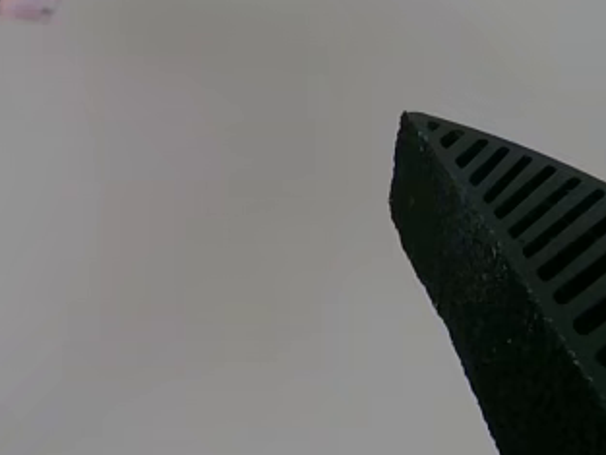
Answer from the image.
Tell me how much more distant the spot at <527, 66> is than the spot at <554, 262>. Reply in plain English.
28.4 cm behind.
